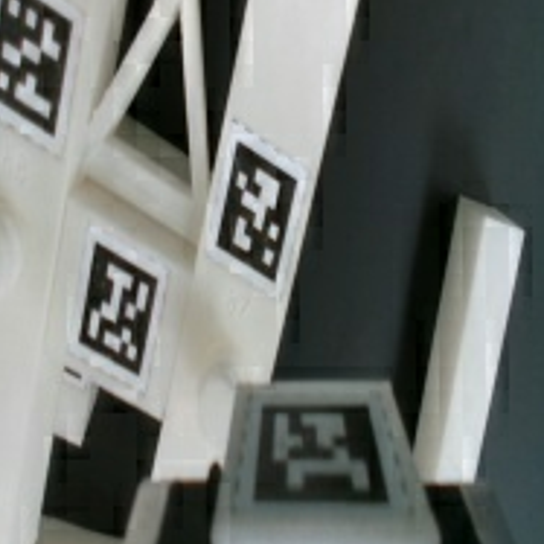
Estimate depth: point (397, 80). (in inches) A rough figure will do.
9 inches
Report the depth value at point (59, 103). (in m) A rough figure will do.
0.14 metres
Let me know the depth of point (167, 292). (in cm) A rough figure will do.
15 centimetres
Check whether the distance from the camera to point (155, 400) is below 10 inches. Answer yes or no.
yes
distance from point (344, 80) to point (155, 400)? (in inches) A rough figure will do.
5 inches
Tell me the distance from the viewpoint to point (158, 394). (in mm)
150 millimetres
